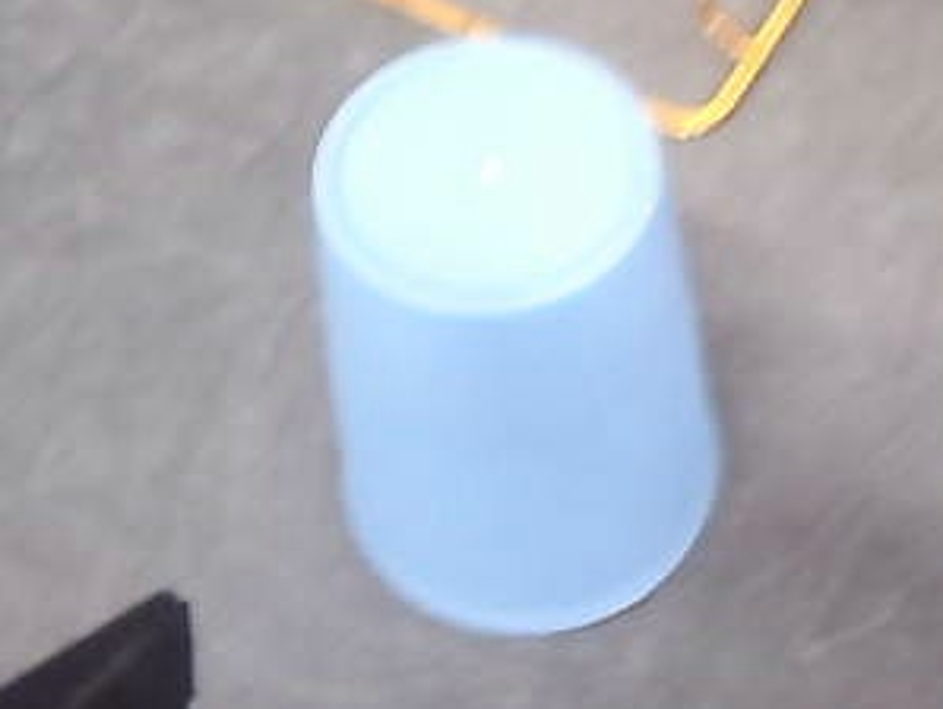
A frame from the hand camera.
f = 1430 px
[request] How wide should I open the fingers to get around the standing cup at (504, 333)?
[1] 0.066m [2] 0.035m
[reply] [1]
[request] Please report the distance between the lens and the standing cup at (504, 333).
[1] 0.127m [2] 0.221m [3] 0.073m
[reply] [2]
